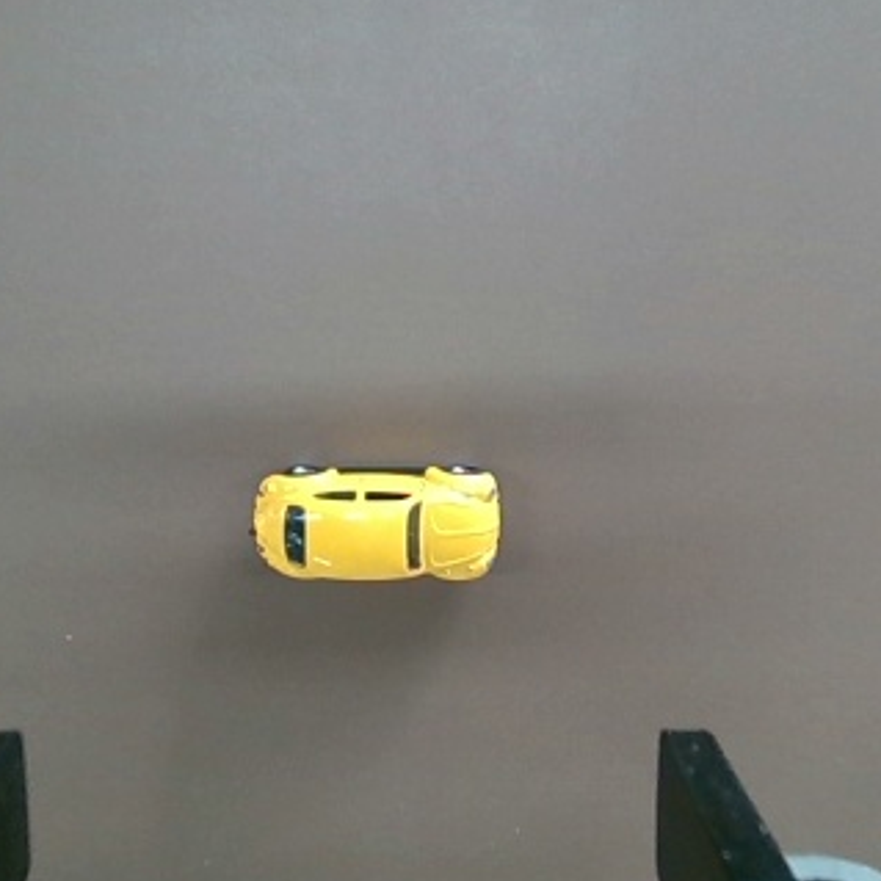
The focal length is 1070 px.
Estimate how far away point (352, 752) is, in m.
0.492
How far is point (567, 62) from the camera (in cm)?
45.3
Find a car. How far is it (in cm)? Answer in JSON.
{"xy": [376, 526], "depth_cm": 43.7}
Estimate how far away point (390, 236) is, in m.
0.462
